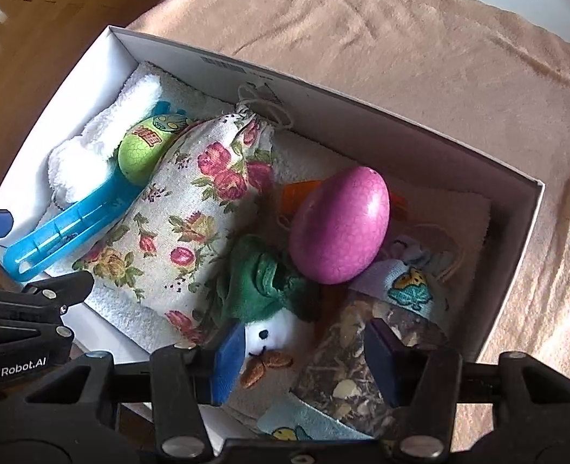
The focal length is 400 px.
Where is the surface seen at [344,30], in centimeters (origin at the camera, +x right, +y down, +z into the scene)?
(5.0, -17.7, 32.1)

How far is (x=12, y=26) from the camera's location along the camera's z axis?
3.876ft

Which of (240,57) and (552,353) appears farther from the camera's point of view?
(240,57)

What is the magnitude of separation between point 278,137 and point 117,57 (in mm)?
147

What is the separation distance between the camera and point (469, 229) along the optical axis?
208 mm

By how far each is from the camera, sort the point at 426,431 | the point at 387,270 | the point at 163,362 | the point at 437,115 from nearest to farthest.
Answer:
the point at 426,431 → the point at 163,362 → the point at 387,270 → the point at 437,115

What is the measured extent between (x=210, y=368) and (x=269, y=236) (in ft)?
0.454

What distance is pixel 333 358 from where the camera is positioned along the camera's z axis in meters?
0.188

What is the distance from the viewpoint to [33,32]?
111.6 centimetres

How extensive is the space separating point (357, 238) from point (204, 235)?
0.086 meters

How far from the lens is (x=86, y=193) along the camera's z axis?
25.6 cm

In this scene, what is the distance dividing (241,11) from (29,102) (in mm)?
997

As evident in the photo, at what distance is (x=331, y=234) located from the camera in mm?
189

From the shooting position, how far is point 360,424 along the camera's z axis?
17.1cm

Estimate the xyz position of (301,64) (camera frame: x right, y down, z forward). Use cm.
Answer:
(1.2, -14.0, 31.8)

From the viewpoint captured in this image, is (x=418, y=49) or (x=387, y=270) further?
(x=418, y=49)

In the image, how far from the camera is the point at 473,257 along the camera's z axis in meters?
0.201
